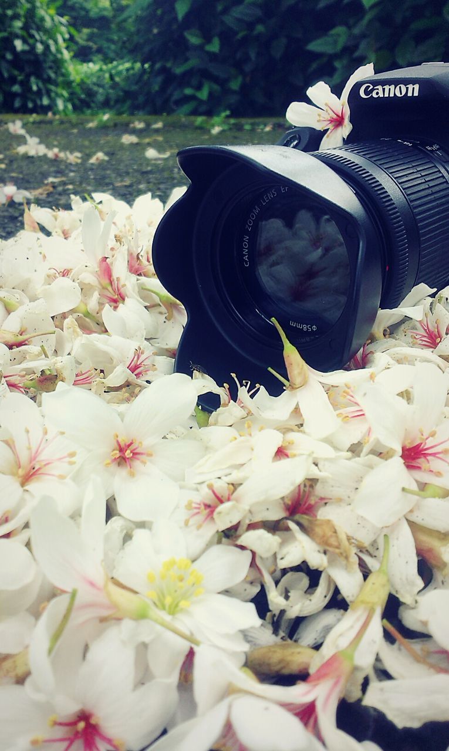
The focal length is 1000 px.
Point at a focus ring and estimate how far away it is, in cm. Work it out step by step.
Position in the image: (383, 212)
Endpoints: (351, 145), (411, 286)
Apparent size = sqrt((411 - 351)^2 + (286 - 145)^2) = 153 px
True size: about 5.0 cm
Depth = focal length * true size / apparent size = 1000 * 5.0 / 153 = 32.7 cm
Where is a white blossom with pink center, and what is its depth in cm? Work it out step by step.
Position in the image: (327, 110)
Endpoints: (309, 127), (372, 66)
Apparent size = sqrt((372 - 309)^2 + (127 - 66)^2) = 88 px
True size: about 3.6 cm
Depth = focal length * true size / apparent size = 1000 * 3.6 / 88 = 40.9 cm
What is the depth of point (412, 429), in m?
0.282
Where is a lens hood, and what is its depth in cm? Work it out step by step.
Position in the image: (234, 263)
Endpoints: (241, 148), (279, 391)
Apparent size = sqrt((279 - 241)^2 + (391 - 148)^2) = 246 px
True size: about 8.5 cm
Depth = focal length * true size / apparent size = 1000 * 8.5 / 246 = 34.6 cm
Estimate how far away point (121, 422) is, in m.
0.284
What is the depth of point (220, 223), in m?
0.347
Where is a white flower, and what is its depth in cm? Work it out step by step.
Position in the image: (131, 442)
Endpoints: (56, 389), (182, 479)
Apparent size = sqrt((182 - 56)^2 + (479 - 389)^2) = 155 px
True size: about 4.4 cm
Depth = focal length * true size / apparent size = 1000 * 4.4 / 155 = 28.4 cm
